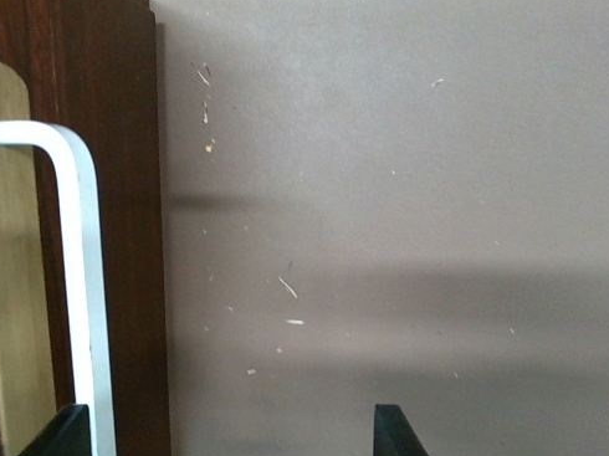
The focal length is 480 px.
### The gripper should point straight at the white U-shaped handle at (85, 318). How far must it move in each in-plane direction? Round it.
About 5 centimeters left and 3 centimeters up.

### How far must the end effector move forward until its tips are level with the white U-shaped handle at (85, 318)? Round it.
I'd say 1 centimeter.

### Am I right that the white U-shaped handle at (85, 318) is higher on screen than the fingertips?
Yes.

